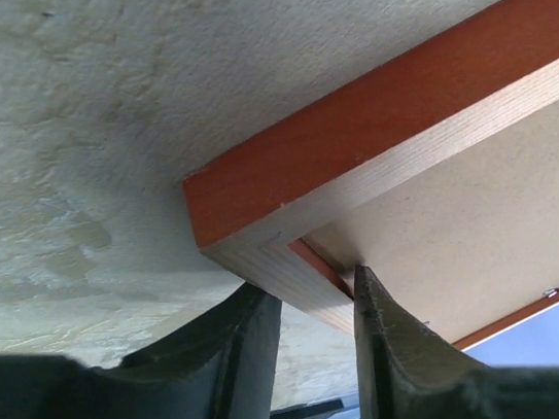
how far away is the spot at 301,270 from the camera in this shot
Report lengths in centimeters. 11.8
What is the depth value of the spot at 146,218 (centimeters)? 10.9
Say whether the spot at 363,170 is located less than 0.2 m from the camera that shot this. yes
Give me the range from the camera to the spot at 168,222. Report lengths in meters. 0.113
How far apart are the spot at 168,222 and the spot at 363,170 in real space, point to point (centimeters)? 5.2
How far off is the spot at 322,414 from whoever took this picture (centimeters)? 44.8
